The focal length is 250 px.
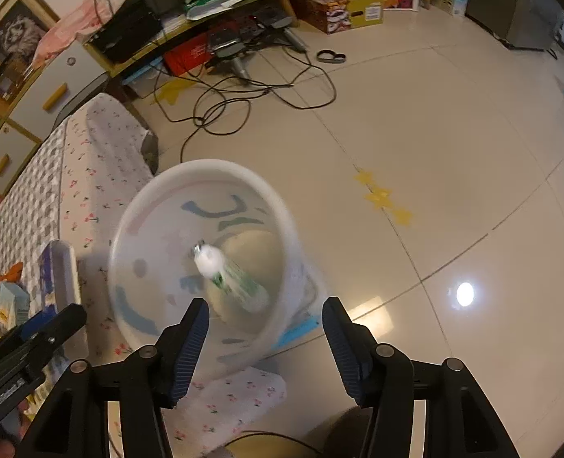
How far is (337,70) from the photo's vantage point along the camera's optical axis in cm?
61.1

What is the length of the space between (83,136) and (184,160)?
0.332 metres

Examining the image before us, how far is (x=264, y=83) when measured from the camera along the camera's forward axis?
638mm

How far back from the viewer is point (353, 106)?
0.562 m

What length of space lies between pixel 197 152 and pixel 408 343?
2.122ft

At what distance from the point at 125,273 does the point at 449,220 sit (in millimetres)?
563

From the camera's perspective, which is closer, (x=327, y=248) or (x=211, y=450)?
(x=211, y=450)

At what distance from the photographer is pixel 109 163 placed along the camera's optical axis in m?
0.297

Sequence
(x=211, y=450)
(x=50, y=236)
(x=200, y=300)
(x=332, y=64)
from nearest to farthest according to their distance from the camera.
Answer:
(x=200, y=300), (x=211, y=450), (x=50, y=236), (x=332, y=64)

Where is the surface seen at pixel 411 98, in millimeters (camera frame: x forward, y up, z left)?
(545, 352, -353)

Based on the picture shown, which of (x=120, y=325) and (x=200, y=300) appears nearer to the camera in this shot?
(x=200, y=300)

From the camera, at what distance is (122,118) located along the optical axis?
0.415 metres

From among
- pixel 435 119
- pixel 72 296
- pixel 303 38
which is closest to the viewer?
pixel 72 296

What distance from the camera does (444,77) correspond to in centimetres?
55.5

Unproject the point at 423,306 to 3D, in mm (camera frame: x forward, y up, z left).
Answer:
(409, -143, -273)

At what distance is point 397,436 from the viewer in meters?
0.041

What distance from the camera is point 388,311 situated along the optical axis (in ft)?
1.375

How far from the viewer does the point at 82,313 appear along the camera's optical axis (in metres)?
0.132

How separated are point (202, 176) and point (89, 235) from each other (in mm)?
143

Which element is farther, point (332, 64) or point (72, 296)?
point (332, 64)

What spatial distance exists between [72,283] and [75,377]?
12.0 centimetres

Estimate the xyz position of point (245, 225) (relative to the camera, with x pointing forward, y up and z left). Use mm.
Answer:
(340, 5, 50)

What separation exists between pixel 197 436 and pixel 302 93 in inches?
28.33
